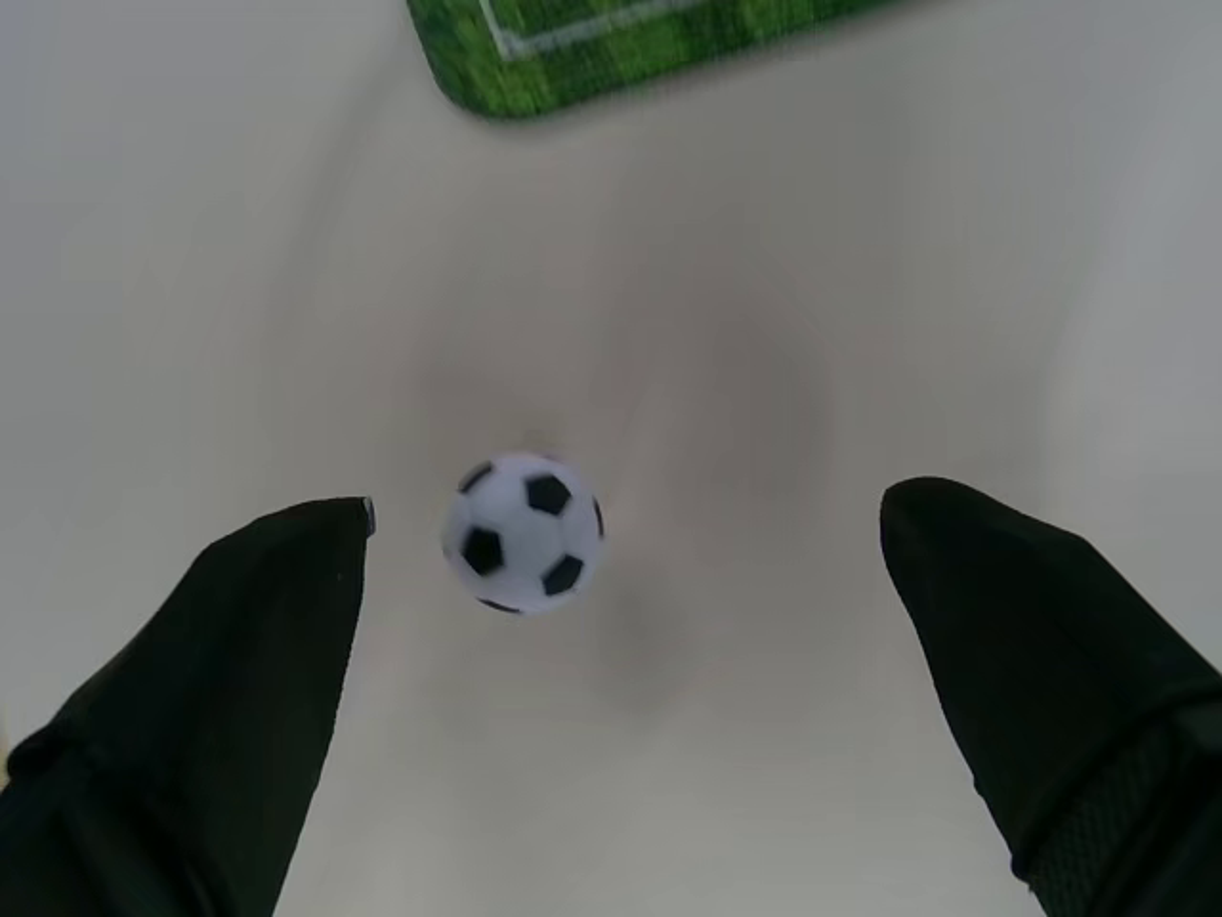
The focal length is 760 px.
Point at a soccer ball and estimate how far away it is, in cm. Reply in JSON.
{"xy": [524, 524], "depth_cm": 10.3}
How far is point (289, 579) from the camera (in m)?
0.076
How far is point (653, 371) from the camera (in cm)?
12.4
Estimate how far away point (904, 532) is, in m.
0.095
